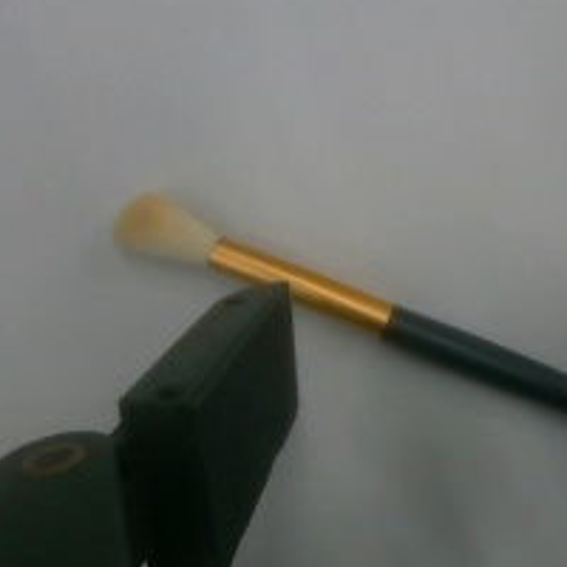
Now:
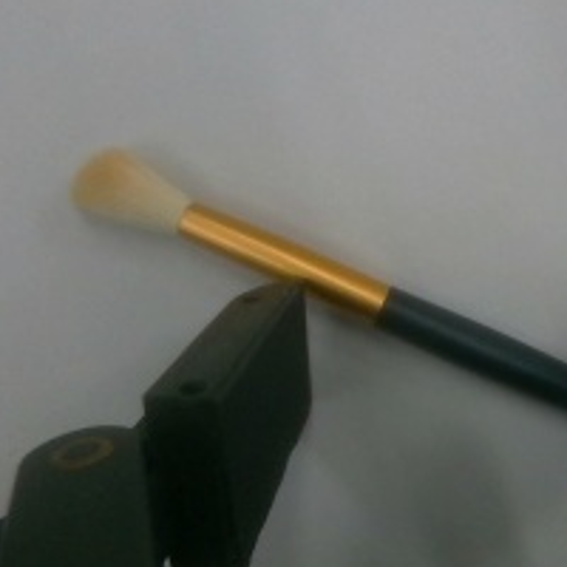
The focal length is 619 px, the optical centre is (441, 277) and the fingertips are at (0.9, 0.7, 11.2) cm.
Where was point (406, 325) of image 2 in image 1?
[411, 339]
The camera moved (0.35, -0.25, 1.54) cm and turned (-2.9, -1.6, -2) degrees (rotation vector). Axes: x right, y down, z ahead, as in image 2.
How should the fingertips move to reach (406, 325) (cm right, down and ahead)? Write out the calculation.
In image 1: (411, 339)
Lens distortion: small
With the camera's turn undone = (411, 339) rotated by (2.9, 1.6, 2) degrees = (427, 307)
Shift in x = 427 - 406 = 21 px
Pixels from centre = 427 - 441 = -14 px
Depth = (focal length * move right - pixels from centre * move ahead) / shift = (619 * 0.35 - (-14) * 1.54) / 21 = (216.65 - (-21.56)) / 21 = 238.21 / 21 = 11.3 cm
Right of the camera = (x - centre x) * depth / focal length = (406 - 441) * 11.3 / 619 = -0.6 cm
Down from the camera = (y - centre y) * depth / focal length = (325 - 277) * 11.3 / 619 = 0.9 cm
Offset = (right, down, depth) - fingertips = (-0.6, 0.9, 11.3) - (0.9, 0.7, 11.2) = (-1.5, 0.2, 0.1) cm
Would closing now pinch that exact spot? yes
